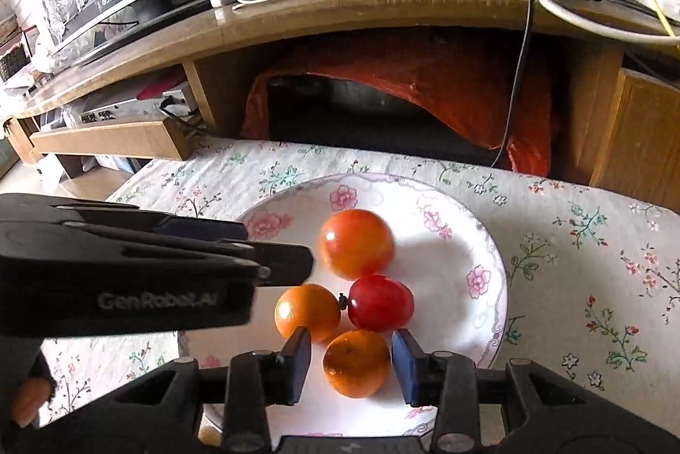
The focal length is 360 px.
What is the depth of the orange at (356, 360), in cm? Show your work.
Actual span ≈ 3.2 cm
Opposite edges: (356, 329), (356, 398)
Span in pixels = 398 − 329 = 69 px
Depth = focal length × actual span ÷ span in pixels = 360 × 3.2 ÷ 69 = 16.7 cm
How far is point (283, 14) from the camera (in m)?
0.24
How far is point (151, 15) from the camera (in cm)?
57.2
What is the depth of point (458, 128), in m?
0.31
